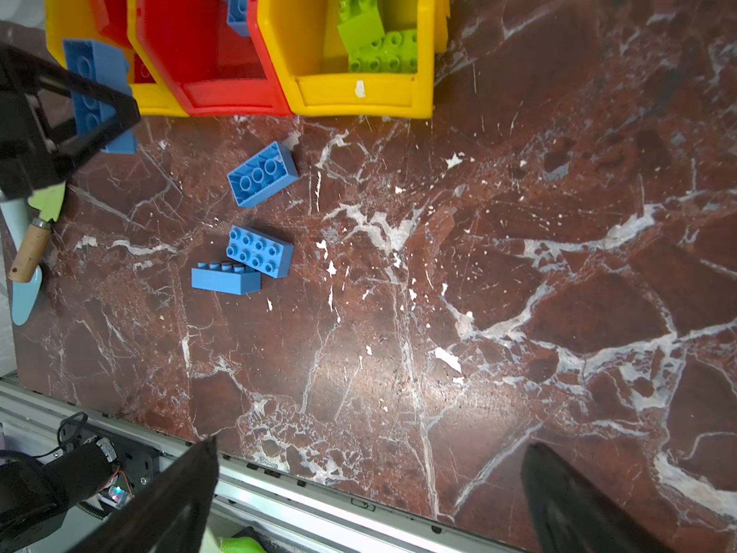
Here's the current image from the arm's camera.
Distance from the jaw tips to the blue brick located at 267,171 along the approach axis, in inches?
9.6
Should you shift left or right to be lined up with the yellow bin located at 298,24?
left
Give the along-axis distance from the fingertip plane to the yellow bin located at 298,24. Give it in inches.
9.4
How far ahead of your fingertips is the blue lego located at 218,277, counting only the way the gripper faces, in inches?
8.7
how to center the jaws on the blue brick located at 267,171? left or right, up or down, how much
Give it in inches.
left: 3.5, up: 1.6
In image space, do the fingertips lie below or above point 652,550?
above
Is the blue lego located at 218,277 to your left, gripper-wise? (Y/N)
Y
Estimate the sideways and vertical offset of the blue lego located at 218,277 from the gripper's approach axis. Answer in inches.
left: 5.7, down: 2.1
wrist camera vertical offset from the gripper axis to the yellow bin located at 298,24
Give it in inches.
up: 5.7
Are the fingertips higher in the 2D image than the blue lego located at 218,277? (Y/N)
N
